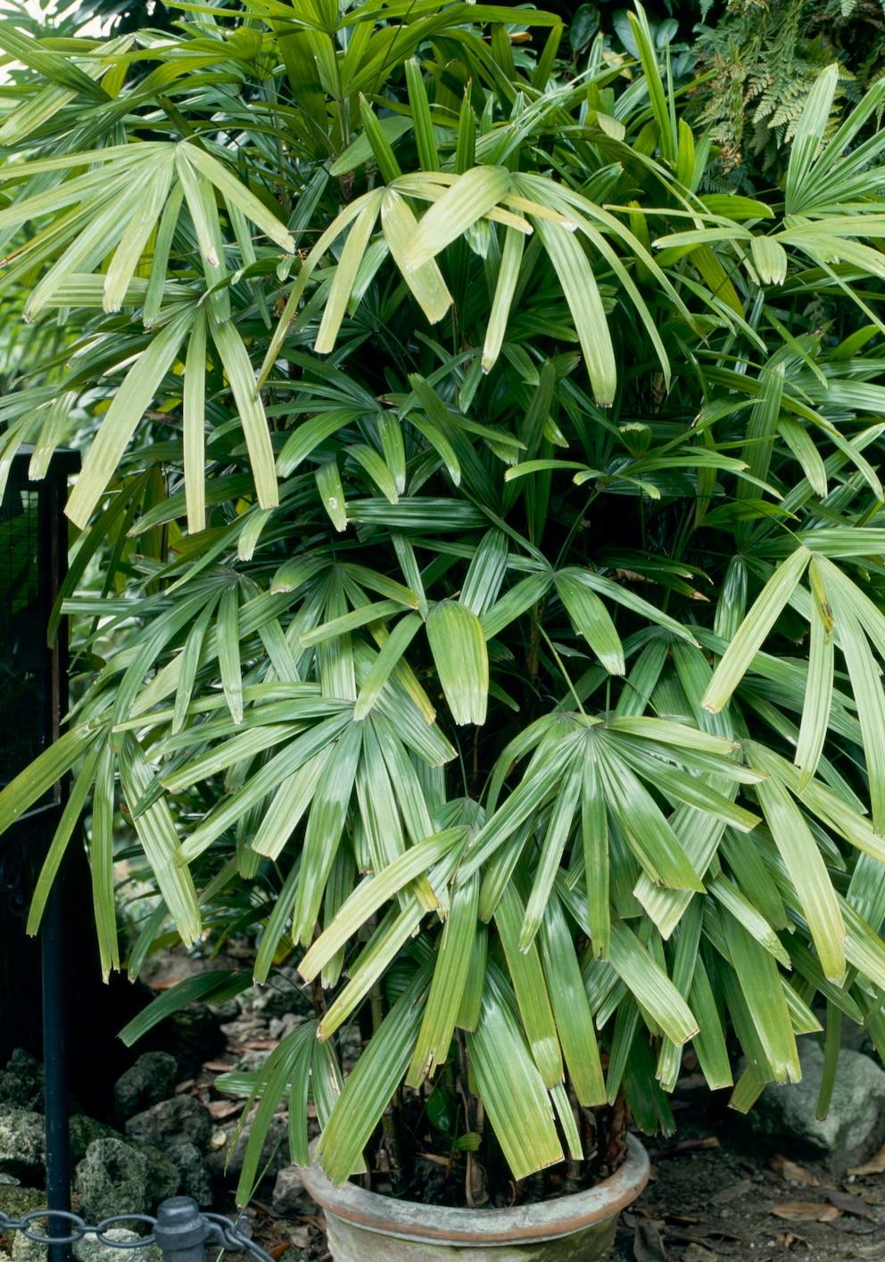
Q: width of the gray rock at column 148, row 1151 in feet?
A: 0.6 ft
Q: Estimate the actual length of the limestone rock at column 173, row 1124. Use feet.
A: 0.4 ft
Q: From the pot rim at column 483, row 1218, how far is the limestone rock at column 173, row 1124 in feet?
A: 2.3 ft
